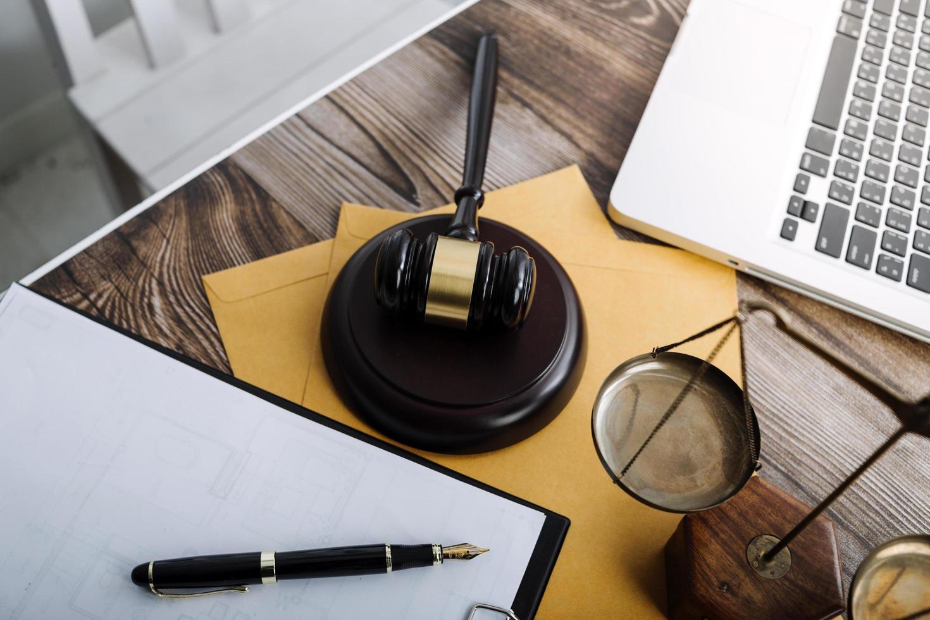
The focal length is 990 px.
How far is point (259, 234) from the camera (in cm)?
57.6
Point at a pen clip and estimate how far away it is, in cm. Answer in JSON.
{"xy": [190, 594], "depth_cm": 45.5}
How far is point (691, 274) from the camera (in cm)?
57.5
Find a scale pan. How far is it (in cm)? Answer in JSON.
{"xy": [682, 441], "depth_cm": 43.4}
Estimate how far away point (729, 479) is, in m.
0.424
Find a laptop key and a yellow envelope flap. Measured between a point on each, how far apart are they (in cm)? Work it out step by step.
Laptop key: at (835, 83), depth ≈ 61.0 cm
Yellow envelope flap: at (549, 239), depth ≈ 58.1 cm
Difference in the image plane ≈ 20.5 cm
Depth difference = 61.0 − 58.1 = 2.9 cm
Total distance = √(difference in the image plane² + depth difference²) = √(20.5² + 2.9²) = 20.7 cm
